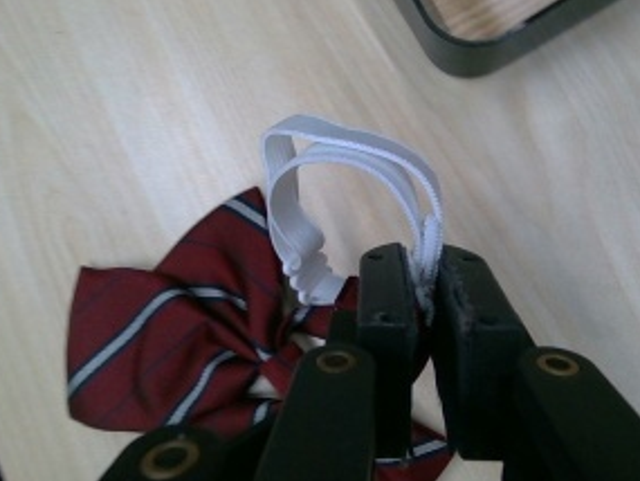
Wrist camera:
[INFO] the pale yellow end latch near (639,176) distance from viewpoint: Not visible
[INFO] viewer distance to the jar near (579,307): Not in frame
